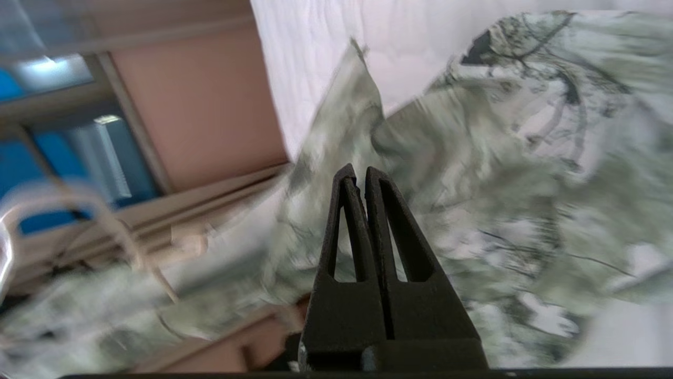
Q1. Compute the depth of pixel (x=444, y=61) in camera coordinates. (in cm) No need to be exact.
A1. 31

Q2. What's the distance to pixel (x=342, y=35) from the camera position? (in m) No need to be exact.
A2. 0.50

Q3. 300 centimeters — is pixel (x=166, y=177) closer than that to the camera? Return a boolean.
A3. true

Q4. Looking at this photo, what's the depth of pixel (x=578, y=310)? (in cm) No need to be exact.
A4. 26

